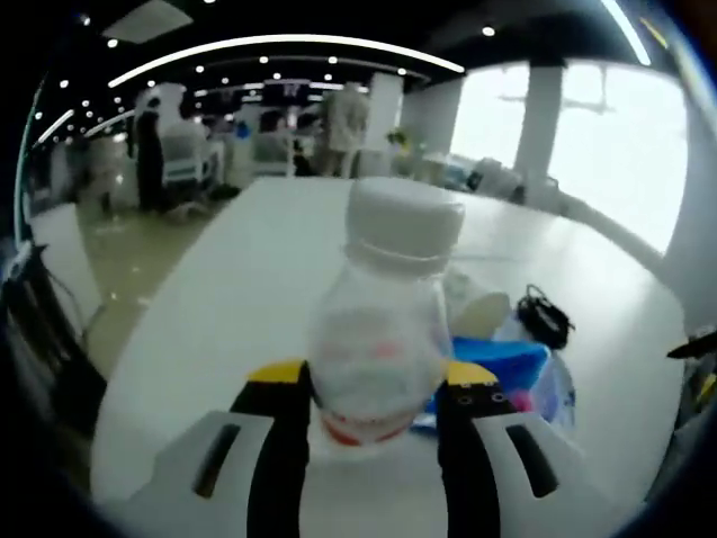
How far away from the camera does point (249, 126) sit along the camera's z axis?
8.911 ft

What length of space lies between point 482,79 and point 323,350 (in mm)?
4608

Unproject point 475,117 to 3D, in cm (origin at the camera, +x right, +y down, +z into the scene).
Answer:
(195.8, -255.5, 308.6)

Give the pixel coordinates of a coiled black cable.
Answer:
[544, 320]

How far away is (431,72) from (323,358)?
591.2 centimetres

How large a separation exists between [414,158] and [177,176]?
255.9 cm

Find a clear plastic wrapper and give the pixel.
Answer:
(555, 393)

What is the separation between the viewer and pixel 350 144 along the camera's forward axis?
2324mm

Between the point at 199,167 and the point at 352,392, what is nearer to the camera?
the point at 352,392

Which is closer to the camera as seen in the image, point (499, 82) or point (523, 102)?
point (523, 102)

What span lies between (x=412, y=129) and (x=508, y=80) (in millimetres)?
3098

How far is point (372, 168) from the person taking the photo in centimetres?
269.1

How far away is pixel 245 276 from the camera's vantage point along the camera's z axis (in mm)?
297

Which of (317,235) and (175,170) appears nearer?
(317,235)

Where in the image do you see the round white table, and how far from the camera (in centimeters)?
(258, 258), 34.0 centimeters

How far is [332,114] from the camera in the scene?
2.08 meters

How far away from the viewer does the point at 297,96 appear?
7.485ft

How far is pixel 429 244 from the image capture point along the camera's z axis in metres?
0.06

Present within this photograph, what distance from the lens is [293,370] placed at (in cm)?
9.7

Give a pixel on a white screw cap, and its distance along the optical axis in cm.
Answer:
[405,220], 5.2 cm

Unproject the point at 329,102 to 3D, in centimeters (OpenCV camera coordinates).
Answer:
(-31.8, -170.0, 201.7)
